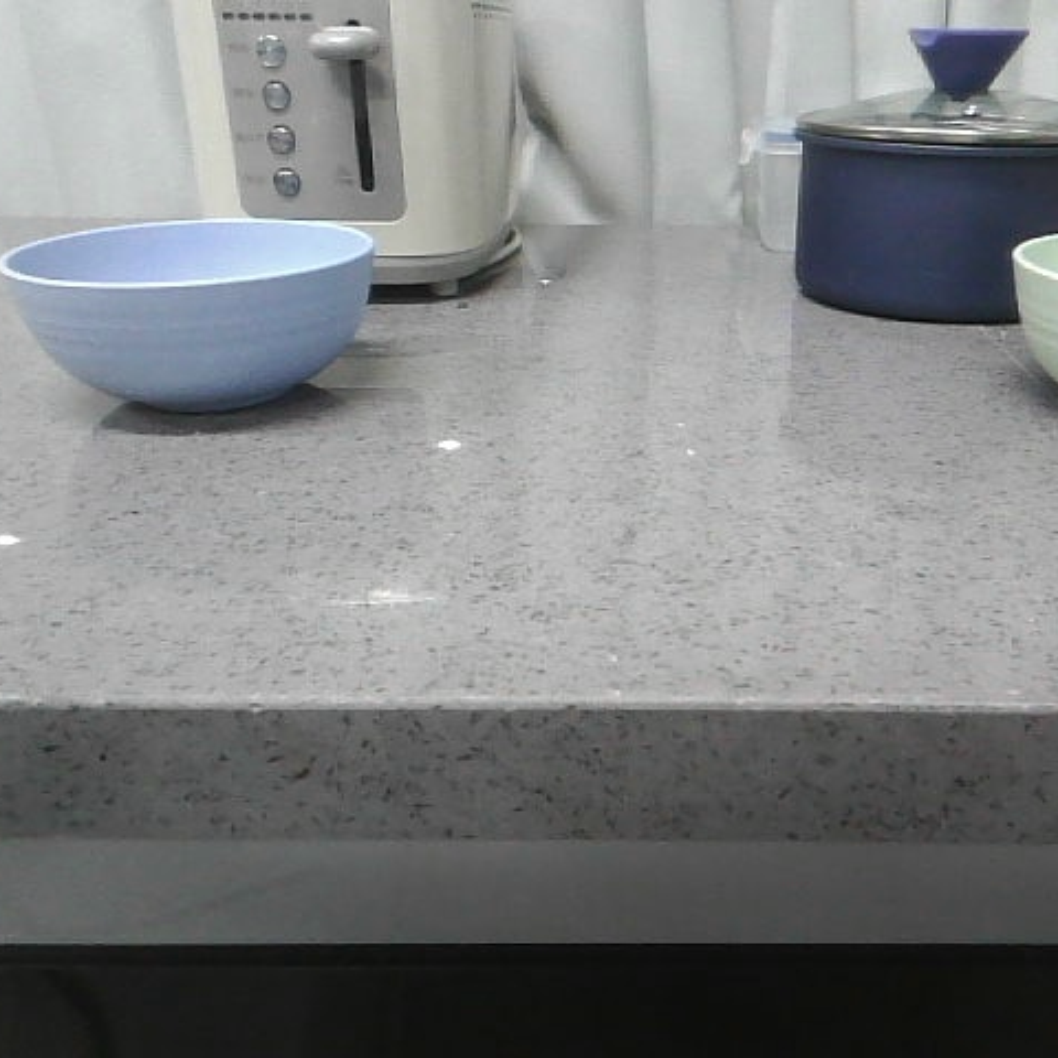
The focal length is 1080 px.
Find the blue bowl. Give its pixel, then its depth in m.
(184, 316), 0.371 m
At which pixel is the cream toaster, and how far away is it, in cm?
(389, 124), 54.3 cm
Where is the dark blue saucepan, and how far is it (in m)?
(895, 232), 0.533 m
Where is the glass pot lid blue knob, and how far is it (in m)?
(968, 60), 0.551 m
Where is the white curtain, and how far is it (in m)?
(629, 111), 0.837 m
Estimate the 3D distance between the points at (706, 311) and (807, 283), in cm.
27.5
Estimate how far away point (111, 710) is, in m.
0.244
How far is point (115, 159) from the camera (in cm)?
81.4
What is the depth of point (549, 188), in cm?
88.3
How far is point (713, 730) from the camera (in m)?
0.245
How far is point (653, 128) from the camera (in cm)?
80.4
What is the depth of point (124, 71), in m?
0.782
